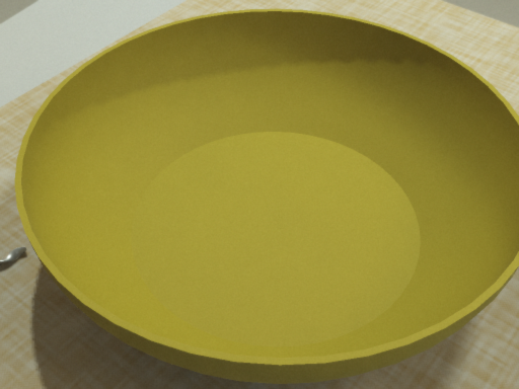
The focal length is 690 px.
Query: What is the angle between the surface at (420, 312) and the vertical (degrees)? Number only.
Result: 50
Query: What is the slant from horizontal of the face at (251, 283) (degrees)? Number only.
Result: 0
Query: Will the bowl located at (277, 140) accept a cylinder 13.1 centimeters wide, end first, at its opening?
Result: yes
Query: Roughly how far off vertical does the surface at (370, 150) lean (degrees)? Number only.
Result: 55
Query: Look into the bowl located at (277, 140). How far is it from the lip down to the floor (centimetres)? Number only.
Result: 5.7
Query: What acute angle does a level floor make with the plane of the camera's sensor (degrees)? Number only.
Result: 45
